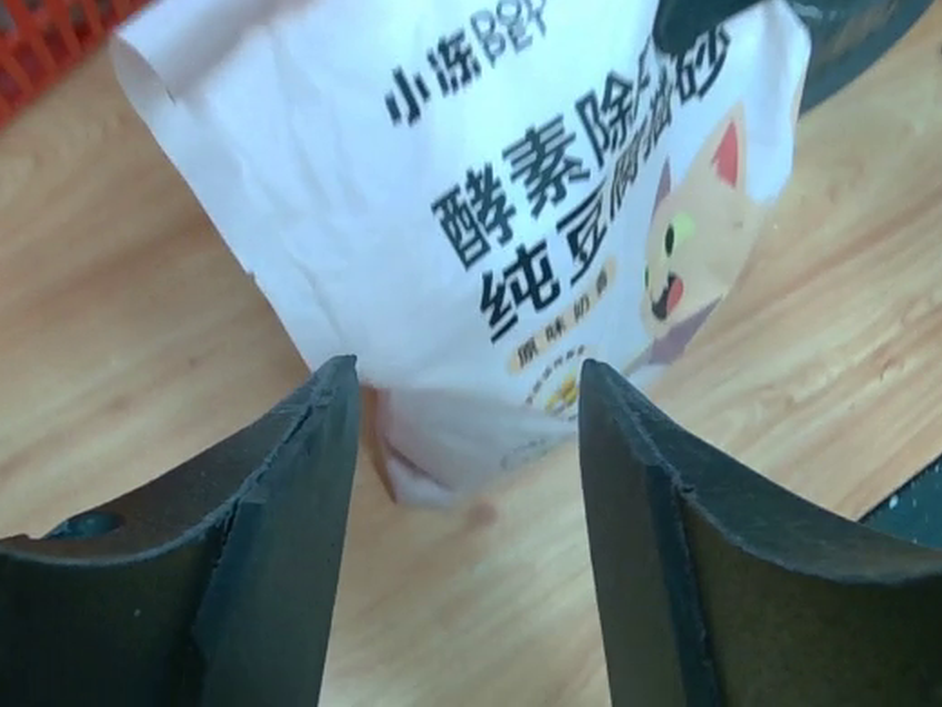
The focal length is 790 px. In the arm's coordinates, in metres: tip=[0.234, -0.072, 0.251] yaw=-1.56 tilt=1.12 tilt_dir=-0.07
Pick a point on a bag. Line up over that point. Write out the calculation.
Bag: pixel (490, 180)
Where the gripper would land: (417, 401)
Offset right in the picture ≈ 0.016 m
Offset up in the picture ≈ 0.059 m
Picture right, in the arm's axes = (cos(yaw), sin(yaw)) = (cos(-1.56), sin(-1.56)) = (0.011, -1.000)
Picture up, in the arm's axes = (-sin(yaw), cos(yaw)) = (1.000, 0.011)
Move = offset right × picture right + offset up × picture up = 0.016 × (0.011, -1.000) + 0.059 × (1.000, 0.011) = (0.059, -0.015) m
Target = tip + move = (0.234, -0.072) + (0.059, -0.015) = (0.293, -0.087) m
Distance to move = √(0.059² + (-0.015)²) = 0.061 m
Lined up already (within 0.02 m)? 0.061 ≥ 0.02, so no
